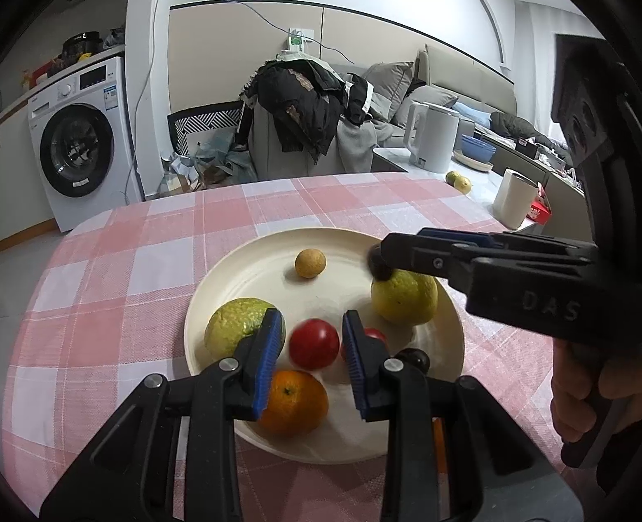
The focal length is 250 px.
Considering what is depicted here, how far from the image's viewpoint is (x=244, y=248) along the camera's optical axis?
0.21 metres

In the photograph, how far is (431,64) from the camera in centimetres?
141.7

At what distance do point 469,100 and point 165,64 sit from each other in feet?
8.12

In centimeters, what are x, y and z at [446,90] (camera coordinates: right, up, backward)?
(106.1, 139.3, -156.1)

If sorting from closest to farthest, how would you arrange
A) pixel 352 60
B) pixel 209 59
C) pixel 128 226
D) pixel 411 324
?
1. pixel 411 324
2. pixel 128 226
3. pixel 209 59
4. pixel 352 60

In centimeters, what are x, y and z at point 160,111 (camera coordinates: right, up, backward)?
(-84.4, 78.6, -96.8)

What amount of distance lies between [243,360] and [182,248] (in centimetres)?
20.4

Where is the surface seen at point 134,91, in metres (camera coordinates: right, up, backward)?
(-0.824, 0.745, -0.702)

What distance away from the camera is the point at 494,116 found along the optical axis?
57.91 inches

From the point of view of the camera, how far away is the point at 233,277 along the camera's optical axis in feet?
0.65

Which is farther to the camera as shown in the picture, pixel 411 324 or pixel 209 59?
pixel 209 59

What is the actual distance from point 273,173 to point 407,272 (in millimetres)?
1008

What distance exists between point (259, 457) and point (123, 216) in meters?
0.35

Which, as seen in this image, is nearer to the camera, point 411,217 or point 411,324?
point 411,324

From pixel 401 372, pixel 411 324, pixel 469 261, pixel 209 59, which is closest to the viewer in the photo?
pixel 401 372

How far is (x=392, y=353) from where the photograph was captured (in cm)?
17.1

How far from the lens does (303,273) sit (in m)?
0.21

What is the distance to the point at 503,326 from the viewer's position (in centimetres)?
19.4

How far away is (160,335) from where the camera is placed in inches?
6.44

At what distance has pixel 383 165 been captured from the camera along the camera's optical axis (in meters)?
0.81

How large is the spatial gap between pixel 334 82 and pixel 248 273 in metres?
1.09

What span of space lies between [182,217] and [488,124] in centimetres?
223.2

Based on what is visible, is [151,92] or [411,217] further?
[151,92]
